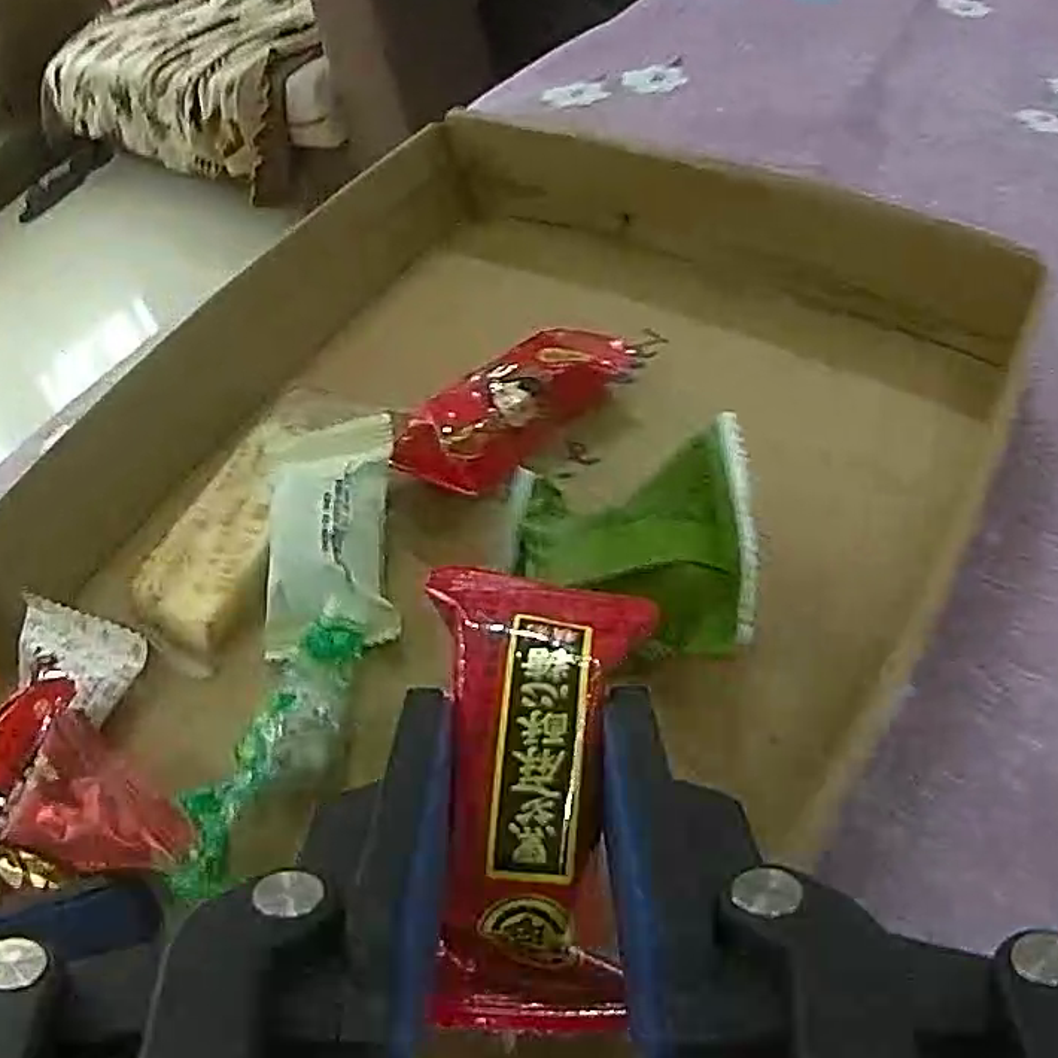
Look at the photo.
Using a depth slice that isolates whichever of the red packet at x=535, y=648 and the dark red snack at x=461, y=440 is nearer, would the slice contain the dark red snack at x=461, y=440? no
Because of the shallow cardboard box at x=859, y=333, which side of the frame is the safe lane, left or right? left
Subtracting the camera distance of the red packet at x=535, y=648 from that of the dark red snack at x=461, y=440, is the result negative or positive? positive
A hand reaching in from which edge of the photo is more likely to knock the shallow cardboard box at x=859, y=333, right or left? right
